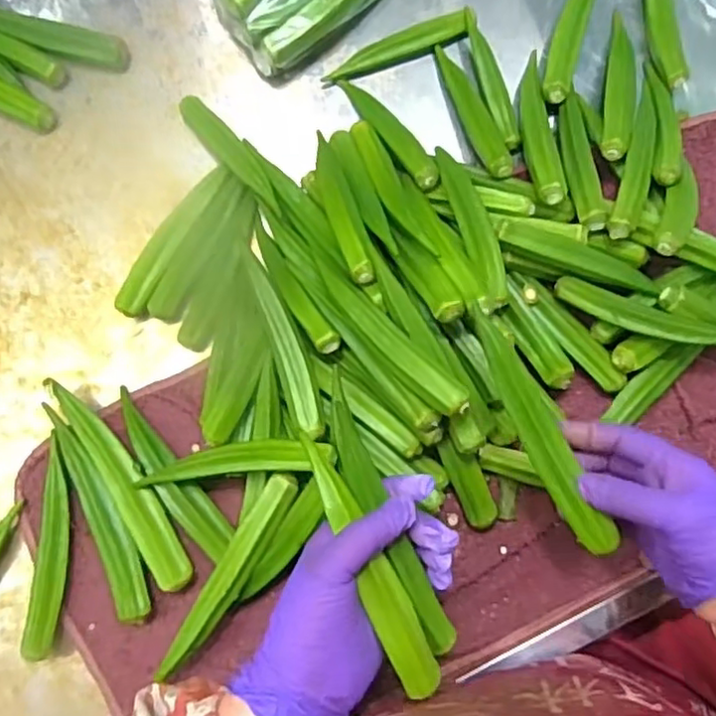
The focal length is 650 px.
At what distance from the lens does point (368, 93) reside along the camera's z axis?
20.74 inches

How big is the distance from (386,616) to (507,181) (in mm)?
319

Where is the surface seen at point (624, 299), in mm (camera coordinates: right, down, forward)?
(187, -42, 449)

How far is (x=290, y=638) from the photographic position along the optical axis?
0.330 m

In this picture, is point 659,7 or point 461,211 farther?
point 659,7

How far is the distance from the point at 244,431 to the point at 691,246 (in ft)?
1.116

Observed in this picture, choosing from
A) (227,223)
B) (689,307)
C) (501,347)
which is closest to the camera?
(501,347)

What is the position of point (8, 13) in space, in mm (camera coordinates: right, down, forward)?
(-290, -287, 535)

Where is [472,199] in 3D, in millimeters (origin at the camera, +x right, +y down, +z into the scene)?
(82, -113, 456)

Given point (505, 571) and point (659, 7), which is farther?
point (659, 7)

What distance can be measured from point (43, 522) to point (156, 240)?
21.7cm

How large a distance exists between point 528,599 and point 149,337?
0.336 metres

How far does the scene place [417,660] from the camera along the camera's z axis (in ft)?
1.157

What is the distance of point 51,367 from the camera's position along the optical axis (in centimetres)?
49.7

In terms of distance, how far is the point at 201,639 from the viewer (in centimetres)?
42.6

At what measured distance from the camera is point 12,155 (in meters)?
0.528

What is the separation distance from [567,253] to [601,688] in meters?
0.270

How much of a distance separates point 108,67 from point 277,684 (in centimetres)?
47.7

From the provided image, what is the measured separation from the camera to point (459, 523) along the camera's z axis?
0.465 metres

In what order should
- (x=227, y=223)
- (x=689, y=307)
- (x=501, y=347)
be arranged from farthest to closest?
(x=227, y=223), (x=689, y=307), (x=501, y=347)

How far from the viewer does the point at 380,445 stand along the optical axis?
0.446 meters

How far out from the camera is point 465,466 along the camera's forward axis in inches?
17.64

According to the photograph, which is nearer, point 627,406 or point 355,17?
point 627,406
